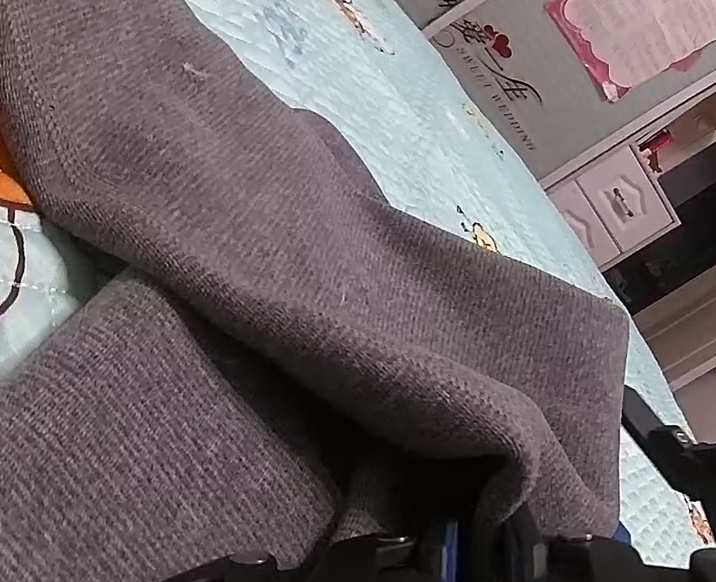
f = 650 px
Comparing pixel (520, 110) and pixel (87, 216), the smaller distance from the camera belongs to pixel (87, 216).
Comparing pixel (406, 100) and pixel (499, 178), the more distant object is pixel (499, 178).
distance from pixel (599, 43) to pixel (564, 203) is roughly 2.0 feet
From the camera's viewpoint, the closer of pixel (645, 11) and pixel (564, 203) is pixel (645, 11).
From where the picture was taken, pixel (599, 43) is about 6.6 feet away.
